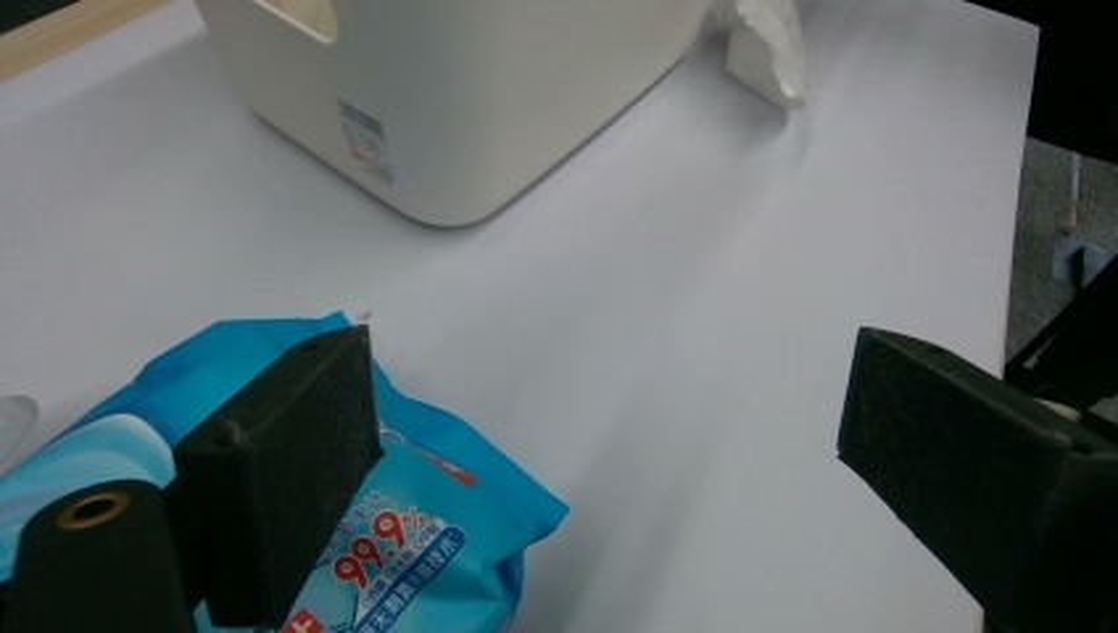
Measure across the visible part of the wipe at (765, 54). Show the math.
Real size ≈ 4.4 cm
Edges: (726, 54), (802, 54)
Size in the image = 802 − 726 = 76 px
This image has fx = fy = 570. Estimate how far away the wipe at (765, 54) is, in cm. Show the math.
Depth = focal length × real size ÷ size in the image = 570 × 4.4 ÷ 76 = 33.0 cm
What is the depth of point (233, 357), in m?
0.16
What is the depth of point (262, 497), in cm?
6.5
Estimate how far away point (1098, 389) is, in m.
0.50
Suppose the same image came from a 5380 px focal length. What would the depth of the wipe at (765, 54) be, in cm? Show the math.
Depth = focal length × real size ÷ size in the image = 5380 × 4.4 ÷ 76 = 311.5 cm
